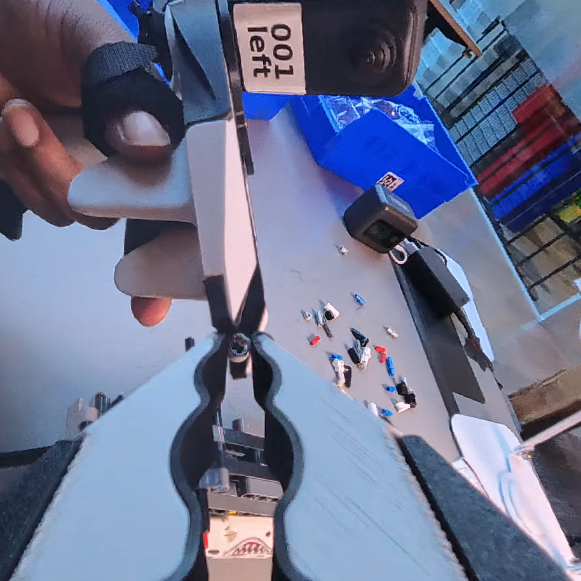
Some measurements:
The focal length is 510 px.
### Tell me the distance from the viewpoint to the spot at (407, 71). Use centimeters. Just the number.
25

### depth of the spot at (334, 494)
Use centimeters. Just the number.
8

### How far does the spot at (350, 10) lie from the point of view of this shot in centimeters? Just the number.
24

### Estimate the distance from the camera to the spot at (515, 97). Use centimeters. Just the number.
550

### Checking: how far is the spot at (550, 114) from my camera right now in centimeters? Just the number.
517

